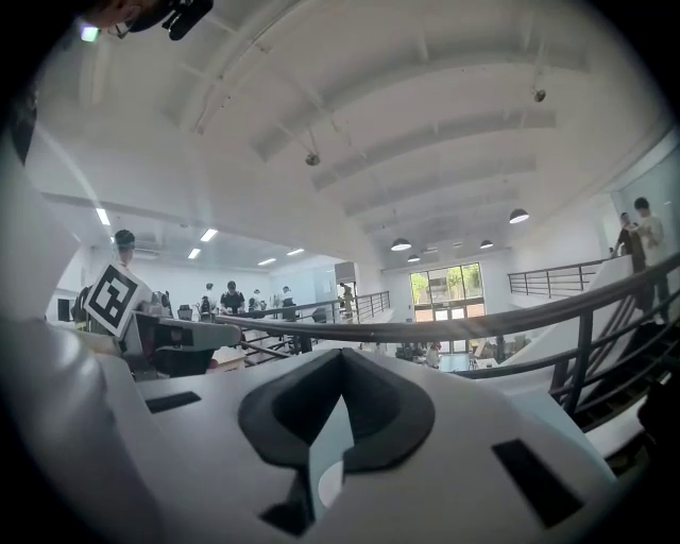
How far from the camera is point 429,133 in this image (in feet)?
7.21

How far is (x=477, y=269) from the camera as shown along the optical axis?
571.0 centimetres

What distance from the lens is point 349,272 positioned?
5809 mm

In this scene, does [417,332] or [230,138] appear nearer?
[417,332]

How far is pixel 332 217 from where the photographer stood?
4.22 m

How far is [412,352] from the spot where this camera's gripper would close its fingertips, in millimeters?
8179

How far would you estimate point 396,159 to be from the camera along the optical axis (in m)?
2.88

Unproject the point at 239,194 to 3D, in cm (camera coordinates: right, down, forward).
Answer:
(-155.5, -113.5, 203.5)

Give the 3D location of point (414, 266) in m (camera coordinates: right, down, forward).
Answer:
(3.099, -0.195, 6.630)

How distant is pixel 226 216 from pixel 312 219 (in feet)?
6.40

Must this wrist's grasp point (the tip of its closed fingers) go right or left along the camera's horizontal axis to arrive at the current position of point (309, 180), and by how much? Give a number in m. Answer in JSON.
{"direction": "left", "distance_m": 0.769}

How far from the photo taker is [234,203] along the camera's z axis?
6.462ft

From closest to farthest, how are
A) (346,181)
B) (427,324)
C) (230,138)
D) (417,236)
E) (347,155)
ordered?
1. (427,324)
2. (230,138)
3. (347,155)
4. (346,181)
5. (417,236)

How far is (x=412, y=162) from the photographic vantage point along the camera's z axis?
292.7 centimetres

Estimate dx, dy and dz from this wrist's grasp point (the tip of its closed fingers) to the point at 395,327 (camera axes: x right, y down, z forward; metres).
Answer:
(0.226, 0.186, 0.527)

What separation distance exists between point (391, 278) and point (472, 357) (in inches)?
187.92

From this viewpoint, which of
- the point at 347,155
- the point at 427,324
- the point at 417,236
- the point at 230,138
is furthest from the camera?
the point at 417,236

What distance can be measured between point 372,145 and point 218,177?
8.716 ft

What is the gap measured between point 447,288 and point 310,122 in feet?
23.58

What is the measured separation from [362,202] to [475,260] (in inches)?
212.60

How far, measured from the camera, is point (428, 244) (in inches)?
239.92

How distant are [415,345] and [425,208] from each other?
6013mm

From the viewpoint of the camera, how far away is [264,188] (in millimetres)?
2415

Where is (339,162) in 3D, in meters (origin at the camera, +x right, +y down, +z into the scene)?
(-0.081, -2.226, 2.926)

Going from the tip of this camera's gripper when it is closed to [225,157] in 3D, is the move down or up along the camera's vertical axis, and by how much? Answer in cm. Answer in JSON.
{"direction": "up", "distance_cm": 172.9}

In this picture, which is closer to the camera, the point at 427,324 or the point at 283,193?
the point at 427,324

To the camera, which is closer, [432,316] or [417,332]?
[417,332]
